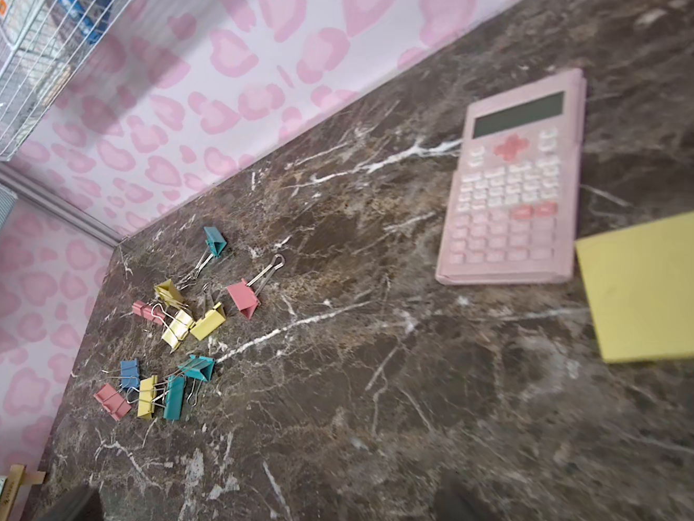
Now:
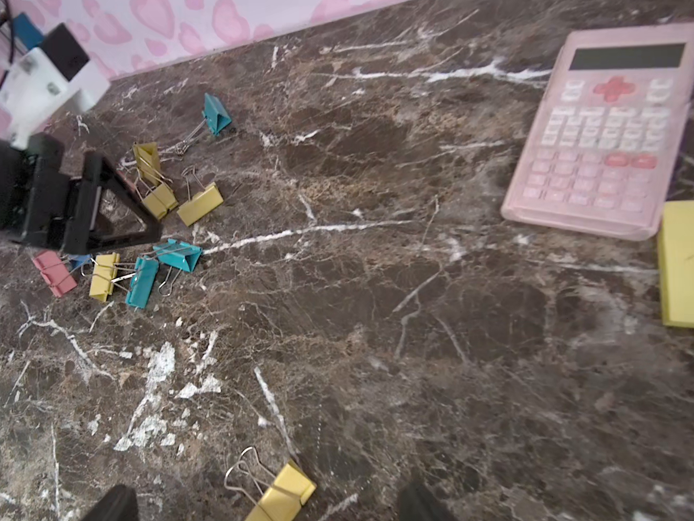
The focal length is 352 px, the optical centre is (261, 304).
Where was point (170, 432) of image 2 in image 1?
out of view
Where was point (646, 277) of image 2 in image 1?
[579, 317]
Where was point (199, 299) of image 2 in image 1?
[217, 404]
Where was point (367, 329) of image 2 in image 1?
[346, 410]
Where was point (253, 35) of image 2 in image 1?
[239, 165]
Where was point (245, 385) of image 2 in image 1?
[257, 480]
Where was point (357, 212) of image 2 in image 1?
[326, 302]
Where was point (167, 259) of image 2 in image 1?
[190, 374]
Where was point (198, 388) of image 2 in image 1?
[223, 488]
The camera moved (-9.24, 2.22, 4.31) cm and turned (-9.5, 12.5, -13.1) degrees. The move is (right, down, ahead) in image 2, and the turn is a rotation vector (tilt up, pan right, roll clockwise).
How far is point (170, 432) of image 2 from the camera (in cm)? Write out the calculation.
Match in image 1: out of view, so can't triangulate
Depth by eye ≈ 31.1 cm
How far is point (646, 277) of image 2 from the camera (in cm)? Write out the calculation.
Match in image 1: (579, 317)
Lens distortion: small
Corrected for the turn = (579, 317) rotated by (9.5, -12.5, 13.1) degrees = (457, 314)
Parallax in x = 457 − 646 = -189 px
Pixels from centre = 457 − 261 = 196 px
Depth = (focal length × move right − pixels from centre × move ahead) / parallax = (352 × (-9.24) − 196 × 4.31) / (-189) = (-3252.48 − 844.76) / (-189) = -4097.24 / (-189) = 21.7 cm
